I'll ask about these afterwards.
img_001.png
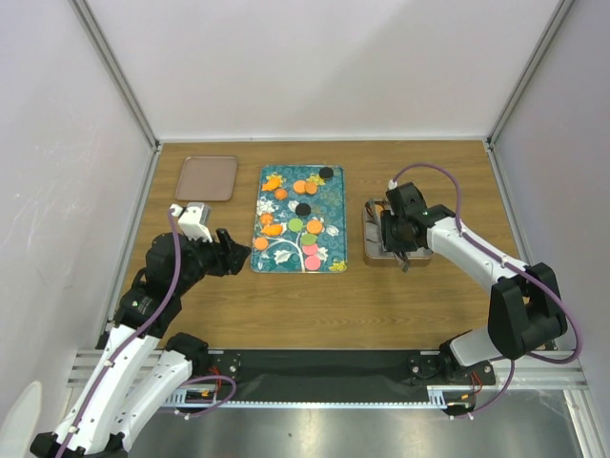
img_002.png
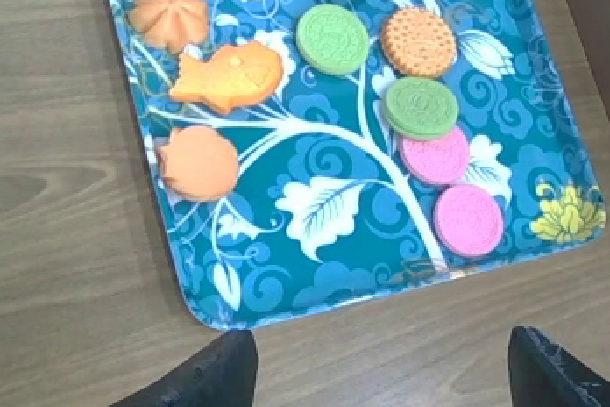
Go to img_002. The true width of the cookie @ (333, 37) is 0.044 m.
